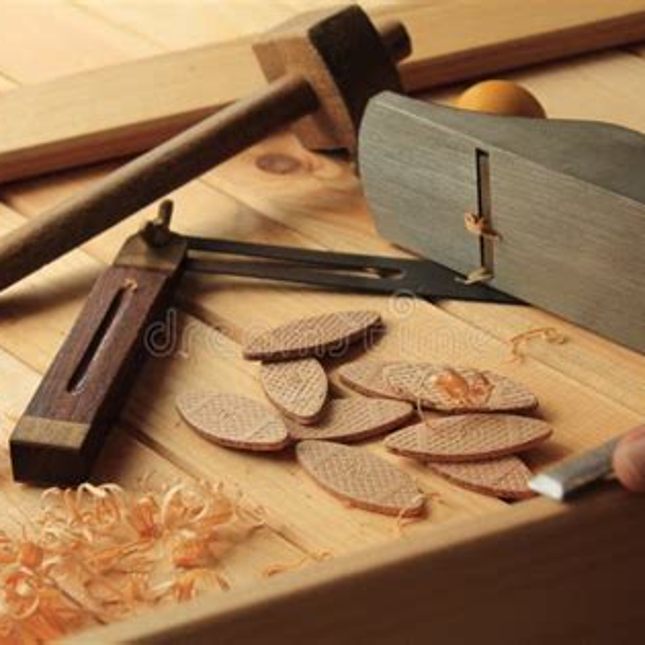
The camera's distance to the oval wood veneer piece at column 469, row 437 comes out to 0.93 m.
Measured from the camera, the curled wood shaving at column 295, row 564 is 0.89 m away.
The spot at column 578, row 256 lies at roughly 0.98 m from the camera.
Between the hand plane and the spot at column 41, row 19, the more distant from the lens is the spot at column 41, row 19.
As the crow flies, the oval wood veneer piece at column 469, row 437 to the hand plane at column 588, row 216 is 0.10 m.
Relative to the camera, the spot at column 465, row 322 sits at a depth of 1.01 m.
